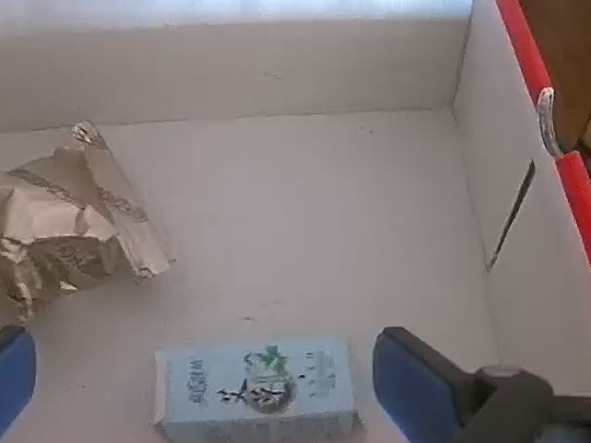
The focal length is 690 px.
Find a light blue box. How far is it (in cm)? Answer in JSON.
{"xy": [265, 394], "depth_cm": 23.0}
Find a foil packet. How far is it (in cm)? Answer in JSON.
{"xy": [61, 224], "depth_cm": 27.4}
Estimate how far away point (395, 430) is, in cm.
24.8
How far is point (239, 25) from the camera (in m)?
0.309
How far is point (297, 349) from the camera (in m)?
0.240
